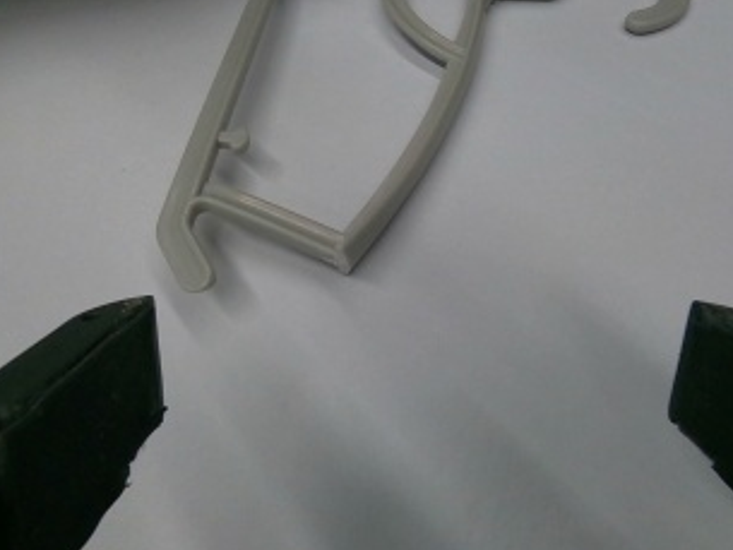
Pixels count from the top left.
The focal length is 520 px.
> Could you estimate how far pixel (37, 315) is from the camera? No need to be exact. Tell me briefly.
Estimated at 16 cm.
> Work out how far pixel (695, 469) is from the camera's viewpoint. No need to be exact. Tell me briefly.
13 cm, roughly.
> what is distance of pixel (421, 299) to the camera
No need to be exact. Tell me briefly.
16 cm.
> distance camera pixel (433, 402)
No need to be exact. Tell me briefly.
That's 14 cm.
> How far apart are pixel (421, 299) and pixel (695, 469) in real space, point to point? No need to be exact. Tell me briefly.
Best guess: 8 cm.
